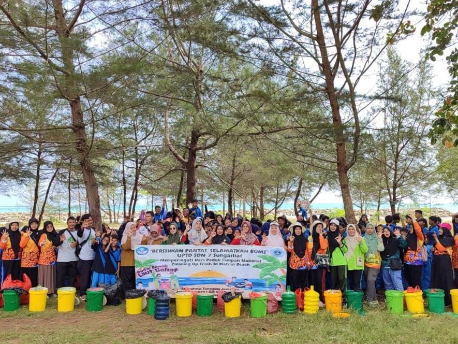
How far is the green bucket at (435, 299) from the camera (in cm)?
585.9
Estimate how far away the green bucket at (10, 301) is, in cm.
615.2
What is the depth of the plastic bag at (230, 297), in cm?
583.2
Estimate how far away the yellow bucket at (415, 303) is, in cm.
579.3
